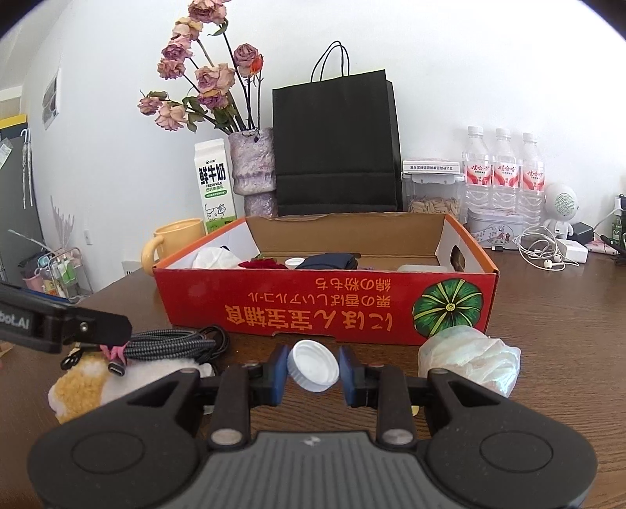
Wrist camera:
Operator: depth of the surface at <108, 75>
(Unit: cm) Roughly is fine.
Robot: Approx. 79 centimetres
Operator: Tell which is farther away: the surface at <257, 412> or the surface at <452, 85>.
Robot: The surface at <452, 85>
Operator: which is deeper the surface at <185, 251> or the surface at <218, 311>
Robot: The surface at <185, 251>
